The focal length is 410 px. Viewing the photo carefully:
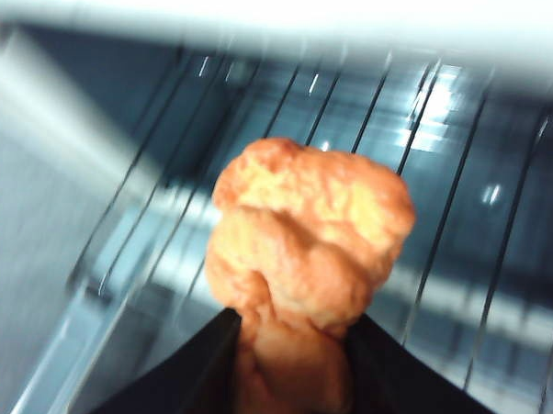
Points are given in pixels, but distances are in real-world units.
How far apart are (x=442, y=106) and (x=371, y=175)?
0.629 ft

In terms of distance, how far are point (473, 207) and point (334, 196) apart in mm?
165

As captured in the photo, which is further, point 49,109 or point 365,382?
point 49,109

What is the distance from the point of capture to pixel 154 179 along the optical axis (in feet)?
0.823

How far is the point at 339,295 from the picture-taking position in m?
0.084

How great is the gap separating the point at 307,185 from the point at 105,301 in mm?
235

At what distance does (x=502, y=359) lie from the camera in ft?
0.658

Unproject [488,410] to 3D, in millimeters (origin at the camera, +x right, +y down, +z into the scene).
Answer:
(35, 34, 67)

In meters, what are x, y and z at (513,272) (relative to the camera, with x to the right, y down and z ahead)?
(0.122, 0.034, 0.210)

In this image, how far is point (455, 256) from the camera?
0.221 metres

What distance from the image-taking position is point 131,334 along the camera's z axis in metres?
0.269

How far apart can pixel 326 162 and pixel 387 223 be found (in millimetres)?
21

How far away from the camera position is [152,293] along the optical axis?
10.89 inches

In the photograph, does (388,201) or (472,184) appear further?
(472,184)

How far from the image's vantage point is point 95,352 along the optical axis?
0.888ft

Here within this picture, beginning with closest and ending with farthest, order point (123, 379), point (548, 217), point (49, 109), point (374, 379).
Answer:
point (374, 379) → point (49, 109) → point (548, 217) → point (123, 379)

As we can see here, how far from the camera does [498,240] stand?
0.219 m

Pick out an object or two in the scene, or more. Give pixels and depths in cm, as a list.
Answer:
- rack bars (446, 201): 23.5 cm
- bread (305, 256): 8.8 cm
